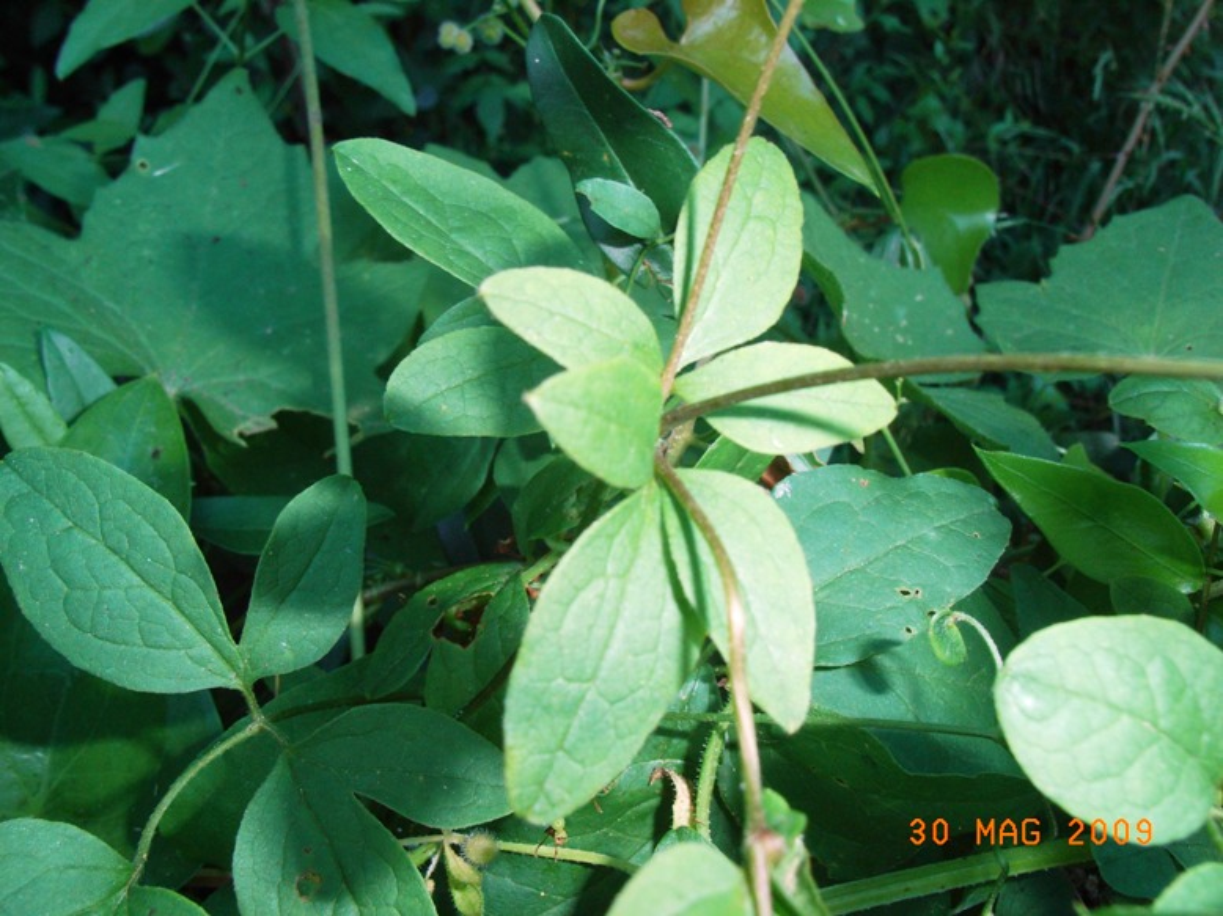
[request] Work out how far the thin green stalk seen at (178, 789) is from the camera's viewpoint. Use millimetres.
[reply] 245 mm.
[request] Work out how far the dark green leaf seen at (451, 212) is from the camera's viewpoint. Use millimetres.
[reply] 256 mm.
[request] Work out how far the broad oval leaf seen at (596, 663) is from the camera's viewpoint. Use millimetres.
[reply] 188 mm.
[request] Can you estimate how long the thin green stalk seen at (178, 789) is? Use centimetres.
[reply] 3.8 cm.
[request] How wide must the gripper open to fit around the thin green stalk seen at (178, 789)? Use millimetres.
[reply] 2 mm.
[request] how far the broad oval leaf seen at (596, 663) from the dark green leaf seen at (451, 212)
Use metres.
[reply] 0.105 m.
